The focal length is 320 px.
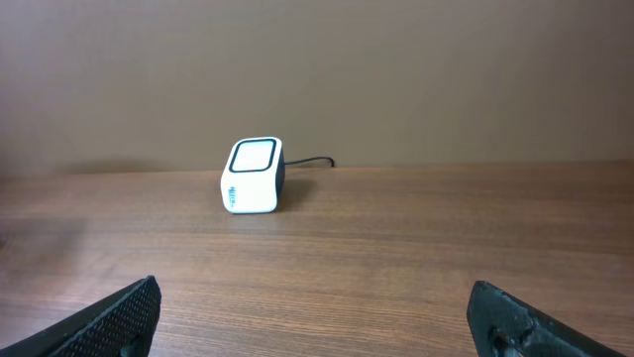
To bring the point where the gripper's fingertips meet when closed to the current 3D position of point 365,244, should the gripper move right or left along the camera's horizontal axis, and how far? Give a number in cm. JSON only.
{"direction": "right", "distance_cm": 6.6}

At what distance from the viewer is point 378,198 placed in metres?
0.515

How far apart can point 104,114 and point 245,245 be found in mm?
505

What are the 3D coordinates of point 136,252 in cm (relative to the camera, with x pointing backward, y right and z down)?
(-45.5, -25.4, 10.7)

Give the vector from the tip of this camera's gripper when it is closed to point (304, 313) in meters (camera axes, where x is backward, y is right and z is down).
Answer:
(-0.228, -0.009, 0.103)

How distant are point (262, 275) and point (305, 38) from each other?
1.285ft

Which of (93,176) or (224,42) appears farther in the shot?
(93,176)

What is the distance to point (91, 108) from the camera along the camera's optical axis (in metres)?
0.700

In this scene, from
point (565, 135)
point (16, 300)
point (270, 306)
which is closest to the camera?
point (270, 306)

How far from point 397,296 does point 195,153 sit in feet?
1.754

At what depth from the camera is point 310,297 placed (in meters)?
0.342

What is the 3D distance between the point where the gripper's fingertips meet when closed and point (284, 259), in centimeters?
31.9

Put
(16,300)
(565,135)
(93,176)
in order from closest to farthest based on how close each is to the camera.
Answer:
(16,300) < (565,135) < (93,176)

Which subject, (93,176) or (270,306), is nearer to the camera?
(270,306)

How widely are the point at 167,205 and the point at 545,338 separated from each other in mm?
602

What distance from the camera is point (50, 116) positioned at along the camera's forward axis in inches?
28.87

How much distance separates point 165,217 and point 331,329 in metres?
0.362

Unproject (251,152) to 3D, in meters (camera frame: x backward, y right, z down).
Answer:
(-0.544, -0.107, -0.042)

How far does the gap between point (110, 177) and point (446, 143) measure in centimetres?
73.8

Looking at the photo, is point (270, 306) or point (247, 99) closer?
point (270, 306)

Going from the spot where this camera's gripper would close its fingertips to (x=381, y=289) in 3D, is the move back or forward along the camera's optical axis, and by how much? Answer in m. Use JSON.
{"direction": "forward", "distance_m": 0.246}

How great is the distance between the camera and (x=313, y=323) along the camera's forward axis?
311 mm

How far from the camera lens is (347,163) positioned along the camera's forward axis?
2.097 feet

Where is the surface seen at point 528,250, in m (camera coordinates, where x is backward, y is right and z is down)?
(-0.368, 0.247, 0.084)

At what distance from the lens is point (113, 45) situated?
2.036ft

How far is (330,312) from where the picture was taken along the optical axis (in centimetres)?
32.0

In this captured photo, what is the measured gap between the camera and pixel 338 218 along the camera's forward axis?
1.564 ft
